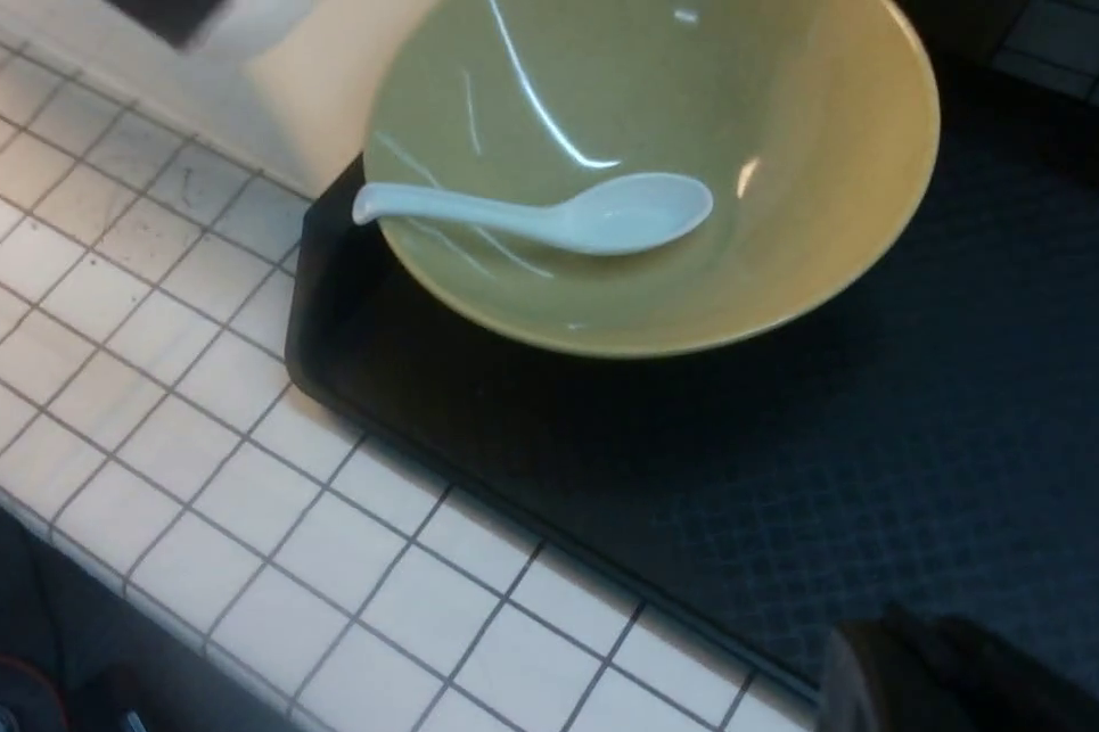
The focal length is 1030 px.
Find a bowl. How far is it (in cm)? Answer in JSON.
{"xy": [762, 96], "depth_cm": 42.6}
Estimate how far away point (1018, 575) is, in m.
0.376
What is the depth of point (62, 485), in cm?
45.7
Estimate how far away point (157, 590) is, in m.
0.429
